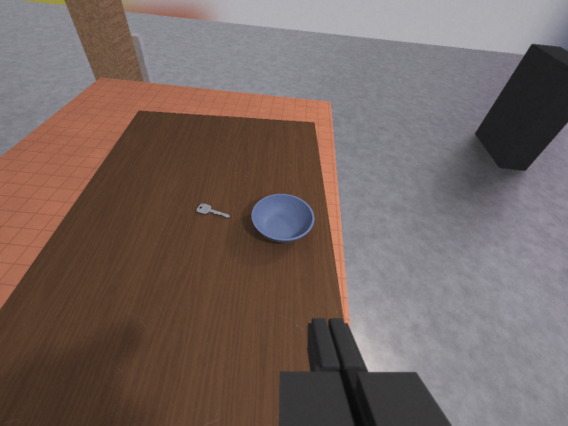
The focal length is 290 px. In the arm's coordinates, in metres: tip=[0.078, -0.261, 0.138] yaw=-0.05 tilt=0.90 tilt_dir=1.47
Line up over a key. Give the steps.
Key: at (208, 209)
Going straight down, the gripper lands at: (286, 416)
Offset right in the image ≈ -0.117 m
Offset up in the image ≈ 0.254 m
Image right, in the arm's axes = (cos(yaw), sin(yaw)) = (cos(-0.05), sin(-0.05)) = (0.999, -0.050)
Image up, in the arm's axes = (-sin(yaw), cos(yaw)) = (0.050, 0.999)
Move = offset right * image right + offset up * image up = -0.117 * (0.999, -0.050) + 0.254 * (0.050, 0.999) = (-0.104, 0.260) m
Goal = tip + move = (0.078, -0.261) + (-0.104, 0.260) = (-0.026, -0.001) m
Length of the move = sqrt((-0.104)^2 + 0.260^2) = 0.280 m
Lined up already (within 0.02 m)? 0.280 >= 0.02, so no
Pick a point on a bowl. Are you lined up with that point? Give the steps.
Bowl: at (282, 217)
Going straight down, the gripper lands at: (286, 416)
Offset right in the image ≈ -0.004 m
Offset up in the image ≈ 0.246 m
Image right, in the arm's axes = (cos(yaw), sin(yaw)) = (cos(-0.05), sin(-0.05)) = (0.999, -0.050)
Image up, in the arm's axes = (-sin(yaw), cos(yaw)) = (0.050, 0.999)
Move = offset right * image right + offset up * image up = -0.004 * (0.999, -0.050) + 0.246 * (0.050, 0.999) = (0.008, 0.246) m
Goal = tip + move = (0.078, -0.261) + (0.008, 0.246) = (0.086, -0.015) m
Length of the move = sqrt(0.008^2 + 0.246^2) = 0.246 m
Lined up (within 0.02 m)? 0.246 >= 0.02, so no
